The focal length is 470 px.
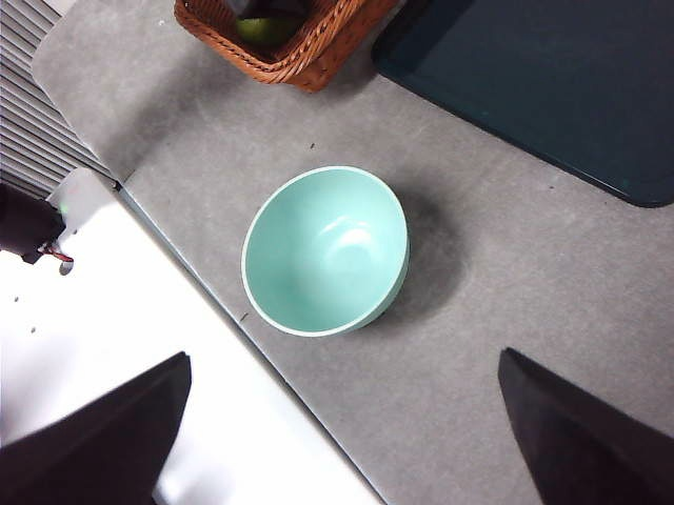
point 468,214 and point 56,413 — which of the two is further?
point 56,413

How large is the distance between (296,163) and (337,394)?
19.9 centimetres

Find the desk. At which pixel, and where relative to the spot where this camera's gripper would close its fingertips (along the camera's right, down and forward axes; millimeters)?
[527, 305], offset (115, 5, 182)

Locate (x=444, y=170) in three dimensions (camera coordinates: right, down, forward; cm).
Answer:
(7.5, -6.1, 35.9)

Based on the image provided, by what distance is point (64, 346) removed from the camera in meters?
0.45

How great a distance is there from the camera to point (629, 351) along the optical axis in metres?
0.28

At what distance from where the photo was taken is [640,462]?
0.237ft

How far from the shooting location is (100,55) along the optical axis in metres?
0.59

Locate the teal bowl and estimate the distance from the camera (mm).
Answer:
(328, 254), 369 mm

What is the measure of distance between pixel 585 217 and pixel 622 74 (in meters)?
0.11

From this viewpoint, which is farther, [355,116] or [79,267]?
[79,267]

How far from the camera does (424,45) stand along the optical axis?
1.308ft

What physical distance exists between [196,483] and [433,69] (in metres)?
0.37

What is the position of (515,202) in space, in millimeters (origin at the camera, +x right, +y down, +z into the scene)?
(118, -34, 329)

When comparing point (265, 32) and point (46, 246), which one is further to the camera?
point (46, 246)

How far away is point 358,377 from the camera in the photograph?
33.4cm

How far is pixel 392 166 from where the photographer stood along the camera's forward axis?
1.239 feet

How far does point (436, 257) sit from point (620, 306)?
11.7cm

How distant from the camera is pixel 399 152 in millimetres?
379
